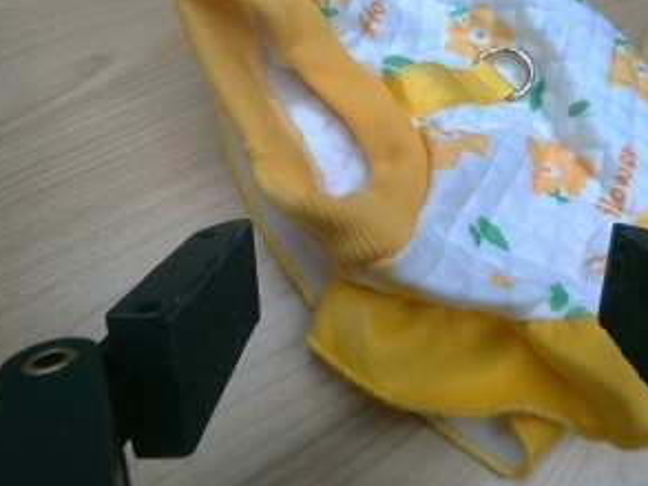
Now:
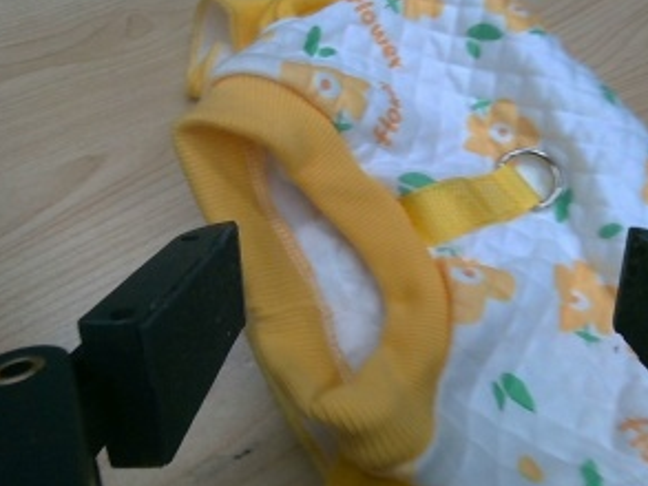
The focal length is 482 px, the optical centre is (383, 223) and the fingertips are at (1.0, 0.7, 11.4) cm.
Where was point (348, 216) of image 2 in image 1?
[335, 90]
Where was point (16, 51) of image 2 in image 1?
out of view
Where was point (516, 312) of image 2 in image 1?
[491, 167]
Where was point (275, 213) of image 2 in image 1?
[269, 91]
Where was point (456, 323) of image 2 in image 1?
[435, 170]
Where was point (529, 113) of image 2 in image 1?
[504, 15]
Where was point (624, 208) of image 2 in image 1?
[591, 88]
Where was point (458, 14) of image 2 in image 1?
out of view
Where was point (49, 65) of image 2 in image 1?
out of view
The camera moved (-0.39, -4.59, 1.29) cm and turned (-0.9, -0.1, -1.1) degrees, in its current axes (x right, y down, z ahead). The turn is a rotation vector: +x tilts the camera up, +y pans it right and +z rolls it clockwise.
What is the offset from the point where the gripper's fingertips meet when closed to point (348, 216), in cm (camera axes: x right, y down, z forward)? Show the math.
Same point in image 1: (335, 90)
Lens distortion: small
Without the rotation = (335, 90) rotated by (0.9, 0.1, 1.1) degrees = (338, 81)
Shift in y = 81 - 216 = -135 px
Pixels from centre = 81 - 223 = -142 px
Depth = (focal length × move down - pixels from centre × move ahead) / shift = (482 × (-4.59) - (-142) × 1.29) / (-135) = (-2212.38 - (-183.18)) / (-135) = -2029.2 / (-135) = 15.0 cm
Right of the camera = (x - centre x) × depth / focal length = (348 - 383) × 15.0 / 482 = -1.1 cm
Down from the camera = (y - centre y) × depth / focal length = (216 - 223) × 15.0 / 482 = -0.2 cm
From the fingertips = (right, down, depth) - fingertips = (-1.1, -0.2, 15.0) - (1.0, 0.7, 11.4) = (-2.1, -0.9, 3.6) cm
Between the fingers? no
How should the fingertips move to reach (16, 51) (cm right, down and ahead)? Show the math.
Same point in image 1: out of view, so can't triangulate
Estimated depth ≈ 18.9 cm
Right of the camera ≈ -14.6 cm
Down from the camera ≈ -6.8 cm
From the fingertips = (right, down, depth) - fingertips = (-14.6, -6.8, 18.9) - (1.0, 0.7, 11.4) = (-15.6, -7.5, 7.5) cm
Between the fingers? no
